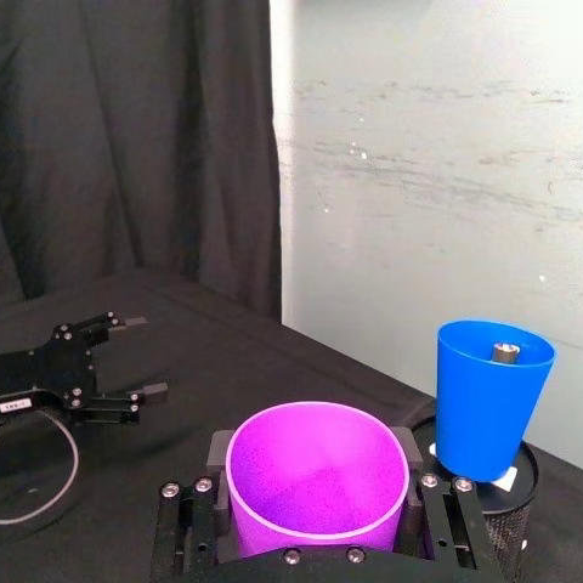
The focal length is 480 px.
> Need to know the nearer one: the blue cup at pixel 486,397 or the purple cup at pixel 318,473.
The purple cup is closest.
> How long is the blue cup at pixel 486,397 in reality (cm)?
It's 9.5 centimetres long.
